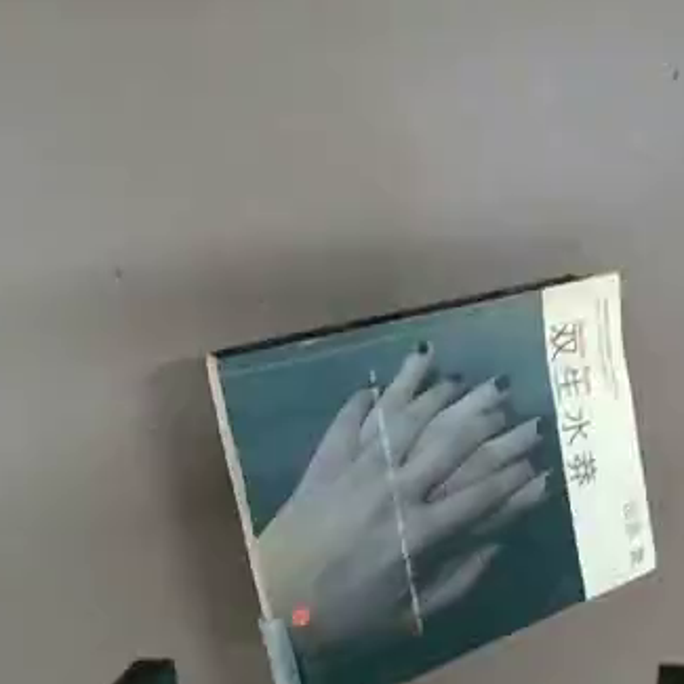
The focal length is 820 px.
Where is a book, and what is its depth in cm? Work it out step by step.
Pixel: (434, 461)
Edges: (410, 312), (481, 646)
Span in pixels = sqrt((481 - 410)**2 + (646 - 312)**2) = 341 px
Physical span ~ 16.3 cm
Distance = focal length * physical span / span in pixels = 820 * 16.3 / 341 = 39.2 cm
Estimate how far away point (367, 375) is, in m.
0.35
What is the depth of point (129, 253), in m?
0.33
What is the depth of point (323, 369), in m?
0.34
